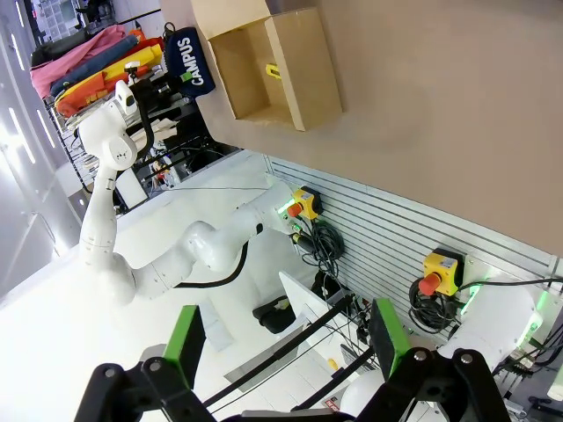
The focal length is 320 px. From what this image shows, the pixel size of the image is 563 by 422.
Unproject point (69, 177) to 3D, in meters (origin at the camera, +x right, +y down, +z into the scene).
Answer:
(-4.309, -0.812, 5.417)

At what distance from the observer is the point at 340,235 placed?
1.007 meters

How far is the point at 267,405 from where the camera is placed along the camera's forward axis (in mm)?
2134

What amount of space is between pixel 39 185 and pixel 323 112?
202.96 inches

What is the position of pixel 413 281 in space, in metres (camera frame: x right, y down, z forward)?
(0.352, 0.174, 0.801)

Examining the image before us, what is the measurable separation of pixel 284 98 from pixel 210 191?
1588mm

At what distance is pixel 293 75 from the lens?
0.422m

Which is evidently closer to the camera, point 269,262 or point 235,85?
point 235,85

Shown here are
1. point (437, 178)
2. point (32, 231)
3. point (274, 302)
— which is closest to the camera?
point (437, 178)

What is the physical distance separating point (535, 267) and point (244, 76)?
681 millimetres

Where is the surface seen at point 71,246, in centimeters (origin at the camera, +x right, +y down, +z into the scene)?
(-328.7, 45.7, 421.8)

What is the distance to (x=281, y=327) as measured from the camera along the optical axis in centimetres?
233.1

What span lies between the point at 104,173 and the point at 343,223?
701mm

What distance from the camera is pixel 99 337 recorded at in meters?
1.892

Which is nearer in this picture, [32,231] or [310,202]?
[310,202]

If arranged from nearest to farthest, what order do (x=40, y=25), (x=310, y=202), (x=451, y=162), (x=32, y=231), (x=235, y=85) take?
(x=451, y=162), (x=235, y=85), (x=310, y=202), (x=32, y=231), (x=40, y=25)

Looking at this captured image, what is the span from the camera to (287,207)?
1.072 metres

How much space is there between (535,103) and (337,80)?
304mm

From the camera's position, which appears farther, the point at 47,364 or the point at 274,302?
the point at 274,302

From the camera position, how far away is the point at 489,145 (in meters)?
0.309

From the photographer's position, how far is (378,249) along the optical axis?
86.8 cm

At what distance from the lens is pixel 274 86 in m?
0.623

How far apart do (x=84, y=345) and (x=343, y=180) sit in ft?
6.939
